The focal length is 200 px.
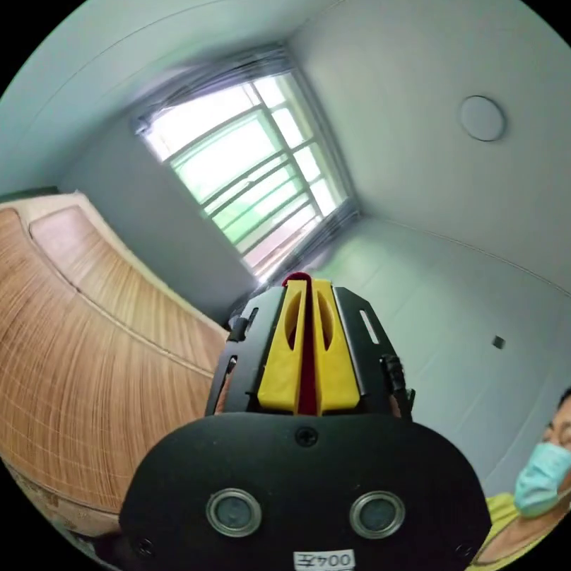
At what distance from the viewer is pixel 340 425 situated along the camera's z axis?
4.8 centimetres

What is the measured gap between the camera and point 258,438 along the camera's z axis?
1.84 inches

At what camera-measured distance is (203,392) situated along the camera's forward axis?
3.147 ft

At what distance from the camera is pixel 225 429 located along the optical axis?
0.049 m

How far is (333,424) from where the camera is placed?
4.8 centimetres

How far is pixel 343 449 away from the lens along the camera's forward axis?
0.138ft

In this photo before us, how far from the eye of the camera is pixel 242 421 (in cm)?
5.1
